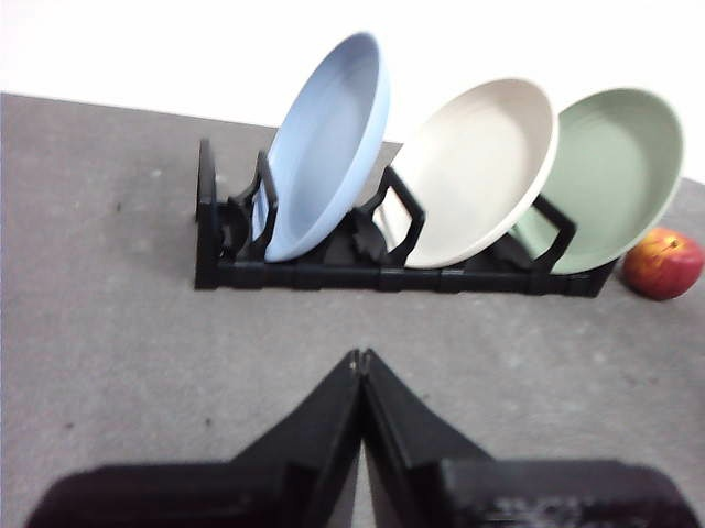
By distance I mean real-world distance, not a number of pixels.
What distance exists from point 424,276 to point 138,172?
31.6 cm

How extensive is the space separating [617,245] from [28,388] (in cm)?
46.5

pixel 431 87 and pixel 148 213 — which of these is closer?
pixel 148 213

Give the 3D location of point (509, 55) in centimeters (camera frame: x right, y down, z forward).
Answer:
(22.8, -32.1, 77.1)

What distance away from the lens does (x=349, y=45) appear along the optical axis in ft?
1.357

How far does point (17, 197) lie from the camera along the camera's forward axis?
435 mm

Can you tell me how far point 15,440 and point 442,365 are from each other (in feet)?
0.883

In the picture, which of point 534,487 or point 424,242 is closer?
point 534,487

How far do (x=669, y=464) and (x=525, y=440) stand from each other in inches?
4.23

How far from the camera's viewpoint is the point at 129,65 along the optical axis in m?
0.636

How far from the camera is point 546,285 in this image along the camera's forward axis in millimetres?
499

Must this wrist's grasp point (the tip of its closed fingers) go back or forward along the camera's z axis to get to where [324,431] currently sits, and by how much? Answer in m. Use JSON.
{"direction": "back", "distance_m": 0.044}

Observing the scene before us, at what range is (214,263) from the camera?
0.385 m

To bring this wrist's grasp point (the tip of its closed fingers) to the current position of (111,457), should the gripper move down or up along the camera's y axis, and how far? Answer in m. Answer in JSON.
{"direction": "down", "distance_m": 0.074}

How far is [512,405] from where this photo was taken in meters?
0.360

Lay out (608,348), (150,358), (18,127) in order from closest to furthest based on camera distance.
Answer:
(150,358)
(608,348)
(18,127)

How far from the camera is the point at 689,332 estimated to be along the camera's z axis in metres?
0.506

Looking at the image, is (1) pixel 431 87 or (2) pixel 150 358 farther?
(1) pixel 431 87

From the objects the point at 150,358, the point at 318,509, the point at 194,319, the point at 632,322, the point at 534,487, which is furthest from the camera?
the point at 632,322

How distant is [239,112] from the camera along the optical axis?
2.316 ft

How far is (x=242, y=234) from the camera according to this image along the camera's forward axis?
43.5 centimetres

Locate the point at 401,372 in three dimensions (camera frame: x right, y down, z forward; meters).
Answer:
(0.030, 0.078, 0.363)

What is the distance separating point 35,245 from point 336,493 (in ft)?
1.278

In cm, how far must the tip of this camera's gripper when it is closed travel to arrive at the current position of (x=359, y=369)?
1.6

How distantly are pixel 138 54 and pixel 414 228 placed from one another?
449 millimetres

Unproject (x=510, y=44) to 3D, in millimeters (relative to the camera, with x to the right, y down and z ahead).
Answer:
(227, -334, 761)

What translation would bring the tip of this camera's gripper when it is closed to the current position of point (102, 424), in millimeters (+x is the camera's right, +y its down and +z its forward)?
(-142, 61, 145)
